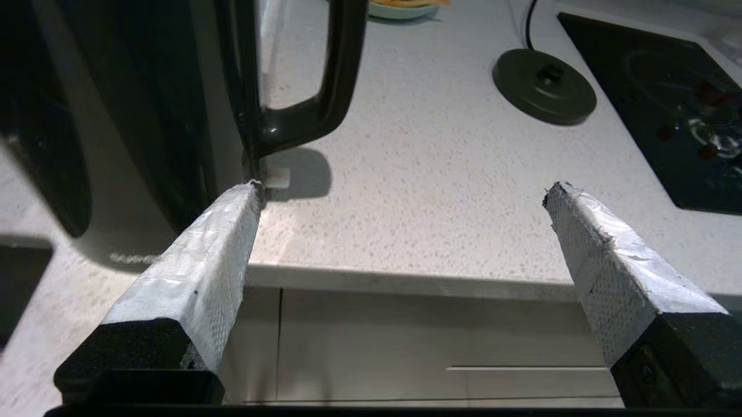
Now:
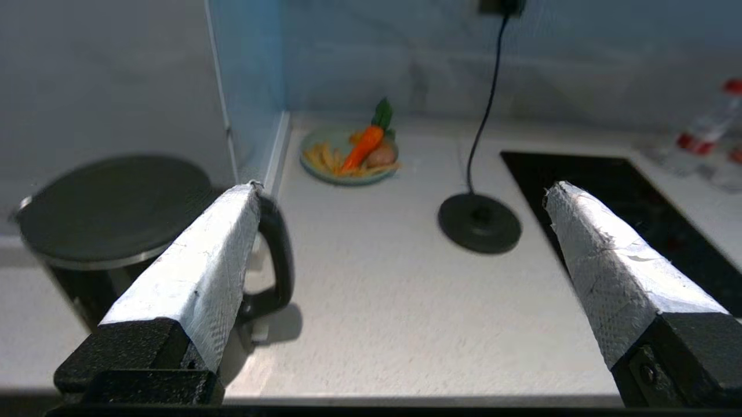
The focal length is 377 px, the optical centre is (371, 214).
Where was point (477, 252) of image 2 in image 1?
[542, 120]
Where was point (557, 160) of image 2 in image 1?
[622, 33]
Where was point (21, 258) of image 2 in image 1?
out of view
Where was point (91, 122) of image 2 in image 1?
out of view
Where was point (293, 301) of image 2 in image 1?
[316, 148]
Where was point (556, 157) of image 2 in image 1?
[622, 29]
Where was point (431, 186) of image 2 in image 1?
[481, 37]
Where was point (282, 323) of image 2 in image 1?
[303, 173]
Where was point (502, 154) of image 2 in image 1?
[559, 18]
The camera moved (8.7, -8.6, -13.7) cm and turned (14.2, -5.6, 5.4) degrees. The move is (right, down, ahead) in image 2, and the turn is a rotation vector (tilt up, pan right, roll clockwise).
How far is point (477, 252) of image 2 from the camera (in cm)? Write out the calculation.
Same point in image 1: (542, 120)
Lens distortion: small
With the camera's turn undone = (542, 120) rotated by (-14.2, 5.6, -5.4) degrees = (576, 196)
Parallax in x = 576 - 477 = 99 px
Pixels from centre = 576 - 371 = 205 px
Depth = (focal length * move right - pixels from centre * move ahead) / parallax = (377 * 8.7 - 205 * (-13.7)) / 99 = (3279.9 - (-2808.5)) / 99 = 6088.4 / 99 = 61.5 cm
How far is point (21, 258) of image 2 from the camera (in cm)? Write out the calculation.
Same point in image 1: out of view, so can't triangulate
Estimated depth ~ 49.9 cm
